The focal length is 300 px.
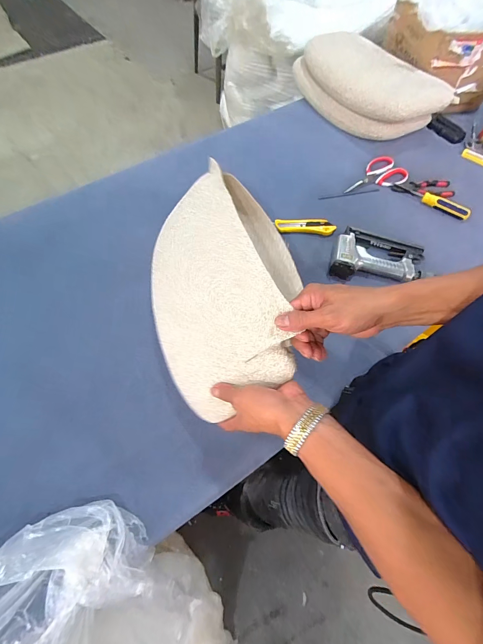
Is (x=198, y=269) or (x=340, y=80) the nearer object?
(x=198, y=269)

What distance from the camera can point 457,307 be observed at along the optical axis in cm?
32.2

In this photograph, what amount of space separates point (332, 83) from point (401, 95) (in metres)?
0.211

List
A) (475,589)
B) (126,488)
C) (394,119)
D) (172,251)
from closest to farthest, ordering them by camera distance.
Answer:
(475,589)
(126,488)
(172,251)
(394,119)

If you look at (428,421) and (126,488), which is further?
(126,488)

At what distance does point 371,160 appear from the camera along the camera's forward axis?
83.5 centimetres

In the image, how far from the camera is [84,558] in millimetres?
388

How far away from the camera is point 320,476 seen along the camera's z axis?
306mm

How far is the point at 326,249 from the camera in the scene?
27.40 inches

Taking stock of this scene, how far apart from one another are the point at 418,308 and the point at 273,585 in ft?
3.689

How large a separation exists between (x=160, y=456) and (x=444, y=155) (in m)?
1.050

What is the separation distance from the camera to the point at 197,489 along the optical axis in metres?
0.469

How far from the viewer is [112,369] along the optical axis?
1.801 feet

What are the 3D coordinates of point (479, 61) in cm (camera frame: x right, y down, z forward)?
(64.4, -70.5, 82.0)

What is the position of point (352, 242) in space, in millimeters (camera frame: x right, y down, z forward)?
(241, -173, 658)

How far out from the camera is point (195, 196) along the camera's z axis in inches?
21.88

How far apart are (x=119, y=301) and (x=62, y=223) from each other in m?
0.232

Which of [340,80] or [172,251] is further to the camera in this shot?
[340,80]

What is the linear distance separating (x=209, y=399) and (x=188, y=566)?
0.578m

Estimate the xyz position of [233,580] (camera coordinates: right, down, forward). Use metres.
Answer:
(-0.027, 0.858, 1.007)

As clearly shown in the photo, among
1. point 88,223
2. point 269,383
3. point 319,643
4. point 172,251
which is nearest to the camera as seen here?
point 269,383

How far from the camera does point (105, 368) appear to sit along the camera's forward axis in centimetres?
54.8

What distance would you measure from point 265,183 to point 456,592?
2.671ft
